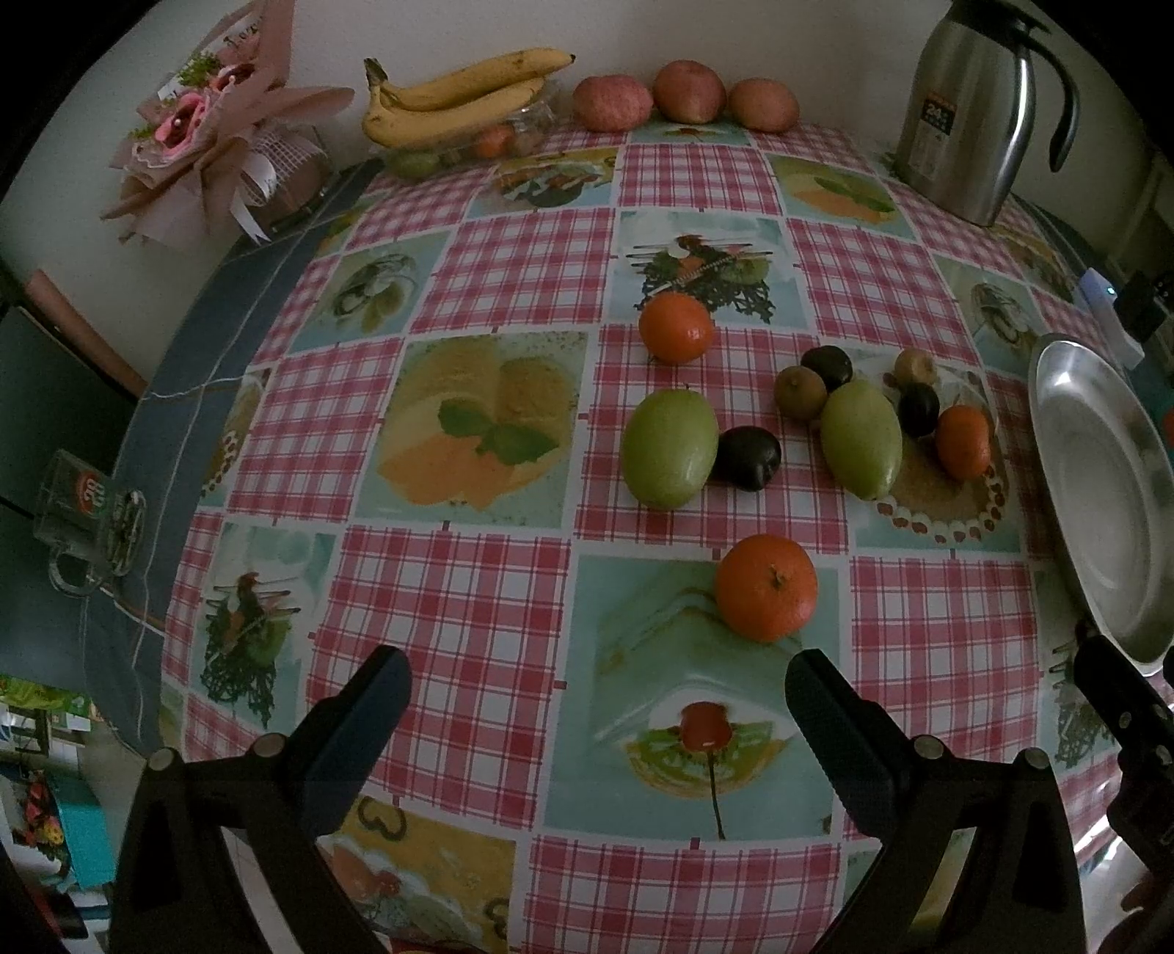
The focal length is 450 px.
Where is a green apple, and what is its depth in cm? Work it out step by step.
Position in the image: (670, 435)
Opposite edges: (621, 441), (715, 456)
Apparent span = sqrt((715 - 621)^2 + (456 - 441)^2) = 95 px
Physical span: about 3.8 cm
Distance from the camera = focal length * physical span / apparent span = 450 * 3.8 / 95 = 18.0 cm
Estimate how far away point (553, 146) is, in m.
0.337
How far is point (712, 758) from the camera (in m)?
0.155
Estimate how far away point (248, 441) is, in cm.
25.4
